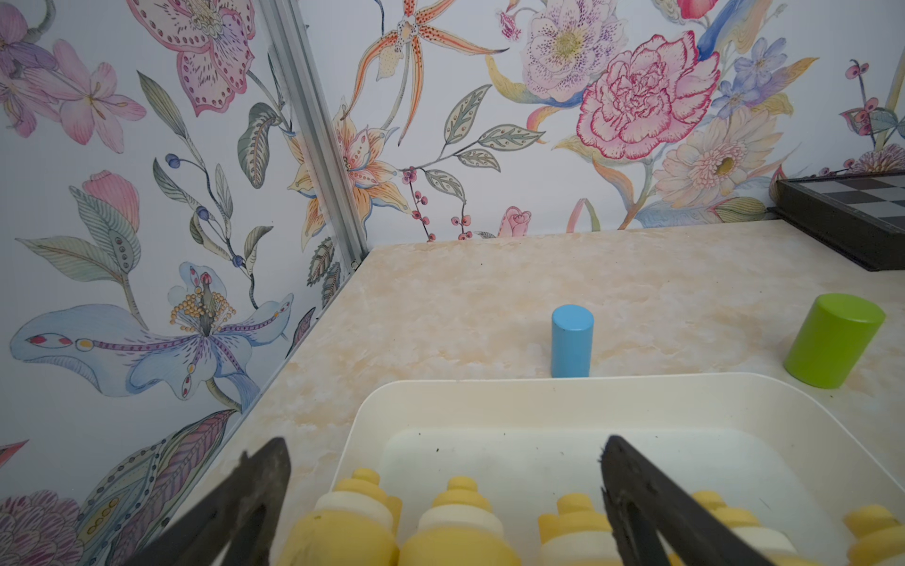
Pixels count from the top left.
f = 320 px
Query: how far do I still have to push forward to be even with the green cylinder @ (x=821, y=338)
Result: 4.3 inches
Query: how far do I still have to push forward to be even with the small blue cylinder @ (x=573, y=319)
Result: 5.3 inches
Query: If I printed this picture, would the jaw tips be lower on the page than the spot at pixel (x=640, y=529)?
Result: No
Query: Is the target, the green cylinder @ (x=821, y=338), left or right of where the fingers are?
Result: Right
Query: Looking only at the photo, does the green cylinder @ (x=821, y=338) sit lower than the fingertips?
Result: No
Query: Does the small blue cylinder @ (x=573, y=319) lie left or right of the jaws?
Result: Right
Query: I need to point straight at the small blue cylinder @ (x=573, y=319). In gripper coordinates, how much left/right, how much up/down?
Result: 3.7 inches to the right and 1.8 inches down
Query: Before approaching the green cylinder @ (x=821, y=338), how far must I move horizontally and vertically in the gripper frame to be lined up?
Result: 9.9 inches to the right and 1.7 inches down
